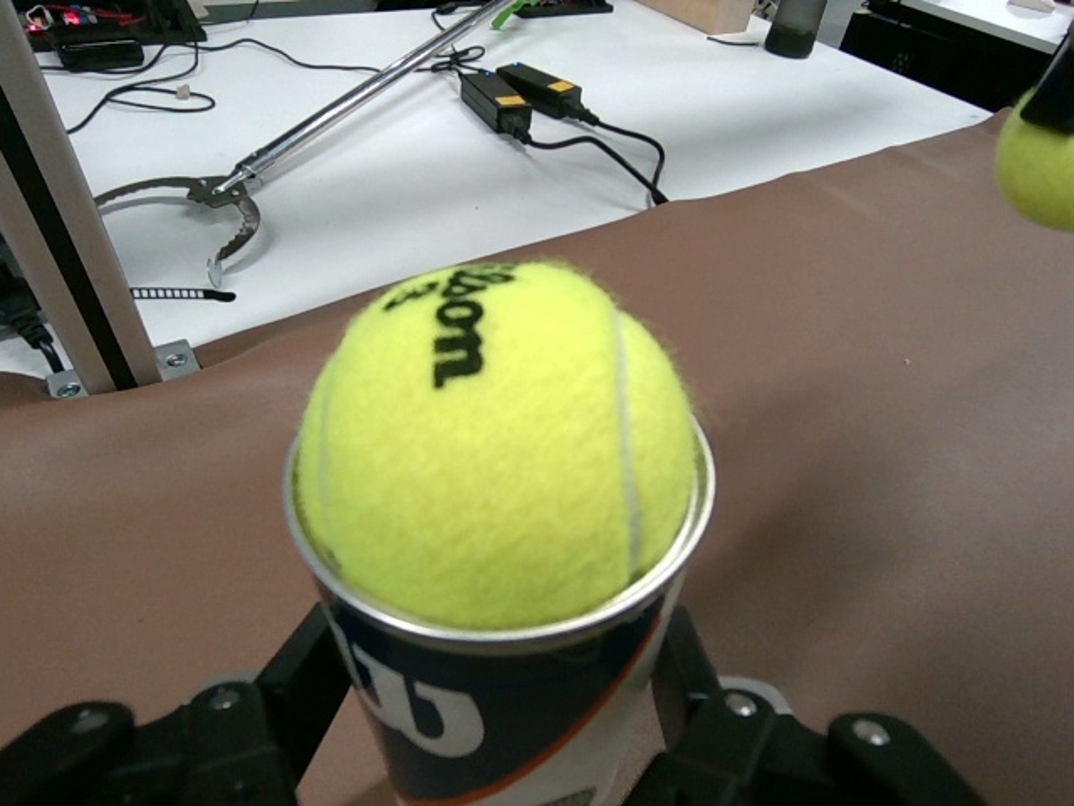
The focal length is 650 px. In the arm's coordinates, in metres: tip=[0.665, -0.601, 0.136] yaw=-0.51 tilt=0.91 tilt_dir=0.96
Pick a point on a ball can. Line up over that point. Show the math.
Ball can: at (504, 712)
Going straight down, the gripper lands at: (501, 656)
Gap right in the picture ≈ -0.002 m
Gap up in the picture ≈ -0.034 m
Picture right, in the arm's axes = (cos(yaw), sin(yaw)) = (cos(-0.51), sin(-0.51)) = (0.873, -0.488)
Picture up, in the arm's axes = (-sin(yaw), cos(yaw)) = (0.488, 0.873)
Move = gap right · picture right + gap up · picture up = -0.002 · (0.873, -0.488) + (-0.034) · (0.488, 0.873) = (-0.018, -0.029) m
New position = tip + move = (0.665, -0.601) + (-0.018, -0.029) = (0.647, -0.630) m
Distance to move = √((-0.018)² + (-0.029)²) = 0.034 m
Lined up already (within 0.02 m)? 0.034 ≥ 0.02, so no
